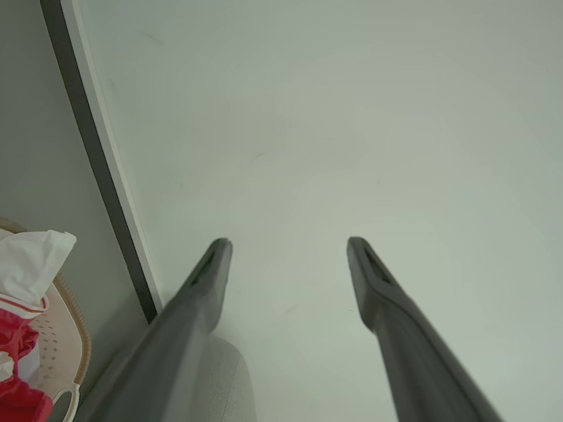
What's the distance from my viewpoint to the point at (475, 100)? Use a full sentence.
From the look of it, the point at (475, 100) is 49.5 cm from the camera.
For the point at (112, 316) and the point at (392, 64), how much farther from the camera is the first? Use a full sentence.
In this image, the point at (112, 316) is behind the point at (392, 64) by roughly 21.8 cm.
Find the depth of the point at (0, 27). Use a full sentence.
The distance between the lens and the point at (0, 27) is 43.2 cm.
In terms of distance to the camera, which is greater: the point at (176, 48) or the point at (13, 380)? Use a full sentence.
Looking at the point at (176, 48) and the point at (13, 380), the one further back is the point at (176, 48).
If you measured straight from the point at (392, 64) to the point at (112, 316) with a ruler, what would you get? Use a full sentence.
A straight line from the point at (392, 64) to the point at (112, 316) would be 83.0 cm long.
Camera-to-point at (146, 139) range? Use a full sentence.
The distance from the camera to the point at (146, 139) comes out to 59.6 cm.
